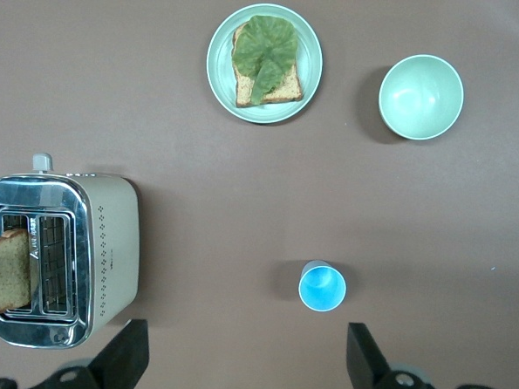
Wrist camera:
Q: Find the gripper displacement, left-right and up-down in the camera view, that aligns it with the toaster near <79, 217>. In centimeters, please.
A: left by 24.9 centimeters; up by 3.0 centimeters
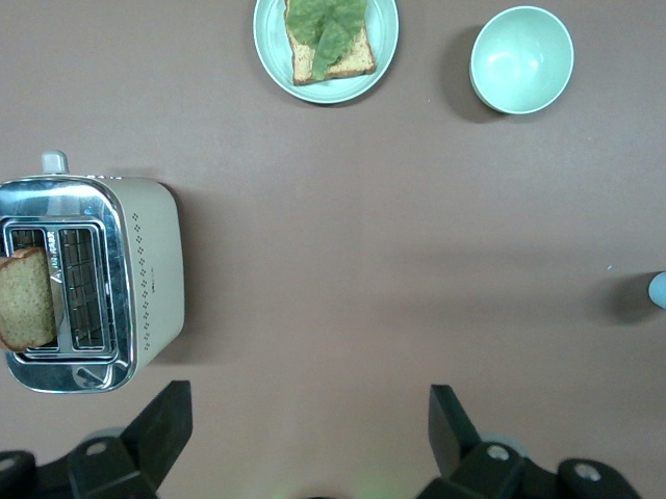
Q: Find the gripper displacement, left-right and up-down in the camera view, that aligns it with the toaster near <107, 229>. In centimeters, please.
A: left by 23.7 centimeters; up by 6.5 centimeters
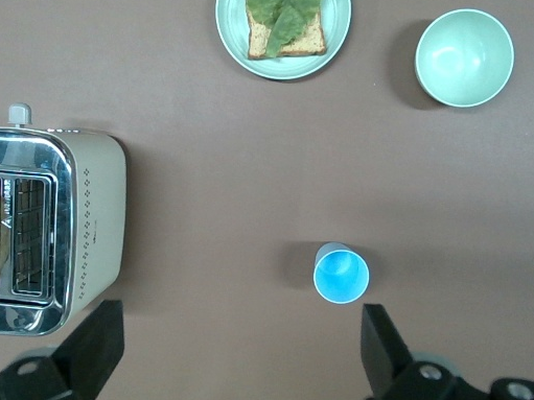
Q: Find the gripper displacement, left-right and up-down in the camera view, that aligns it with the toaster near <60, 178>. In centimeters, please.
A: left by 23.1 centimeters; up by 2.9 centimeters
